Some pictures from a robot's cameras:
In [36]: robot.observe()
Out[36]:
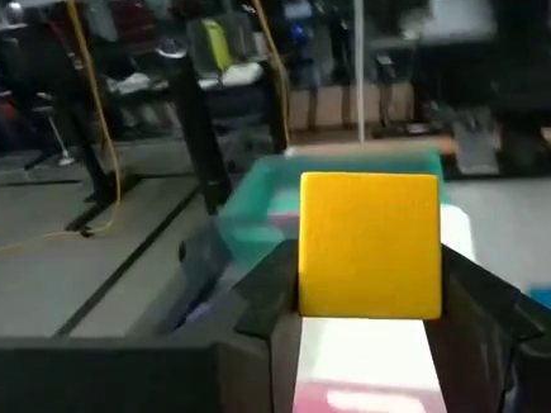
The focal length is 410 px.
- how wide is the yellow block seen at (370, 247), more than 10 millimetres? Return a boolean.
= True
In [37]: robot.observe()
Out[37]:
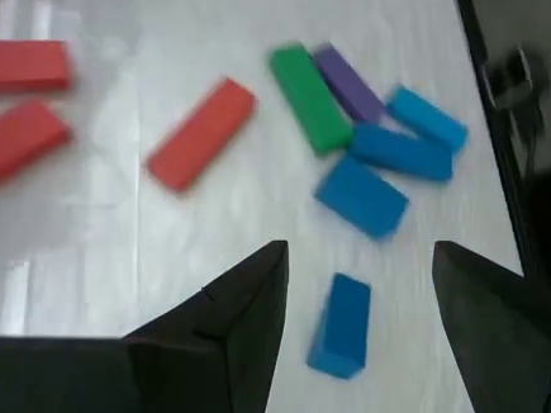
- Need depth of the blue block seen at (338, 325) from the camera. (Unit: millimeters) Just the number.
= 261
